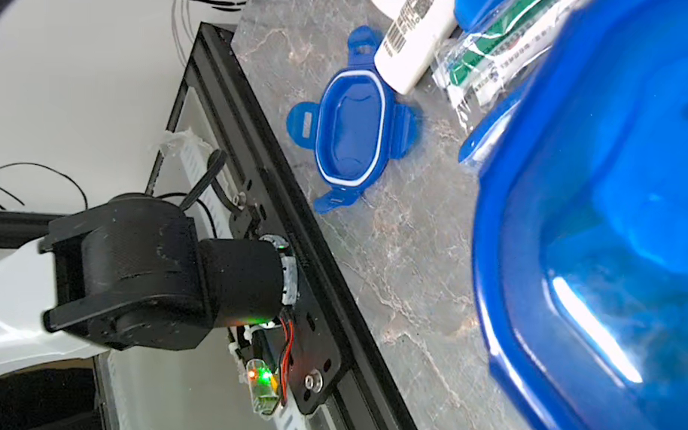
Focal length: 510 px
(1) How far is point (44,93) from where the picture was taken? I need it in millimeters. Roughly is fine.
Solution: 607
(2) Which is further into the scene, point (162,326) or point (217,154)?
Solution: point (217,154)
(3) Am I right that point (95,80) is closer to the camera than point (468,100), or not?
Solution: no
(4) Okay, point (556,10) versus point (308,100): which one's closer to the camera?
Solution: point (556,10)
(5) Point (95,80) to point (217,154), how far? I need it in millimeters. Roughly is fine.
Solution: 242
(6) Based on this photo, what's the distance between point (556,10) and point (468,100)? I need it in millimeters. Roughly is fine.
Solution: 65
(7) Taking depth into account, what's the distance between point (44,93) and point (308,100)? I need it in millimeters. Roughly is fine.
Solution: 334
